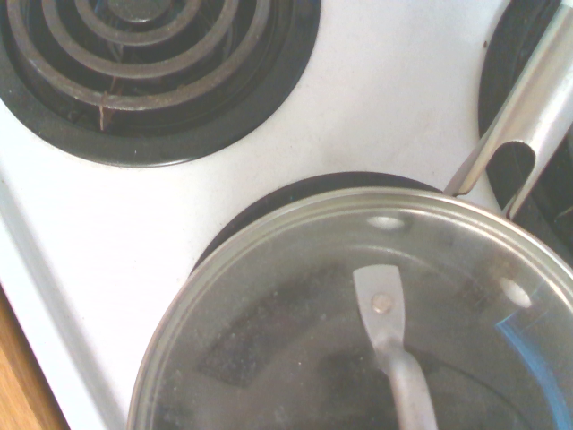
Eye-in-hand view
Point (79,197) is at a depth of 282 mm.
Point (354,90) lies at roughly 295 mm from the camera.
From where the picture was taken, point (91,29) is about 287 mm away.
Point (429,75) is at a depth of 297 mm.
The distance between the camera and point (445,177) comes out to 288 mm.
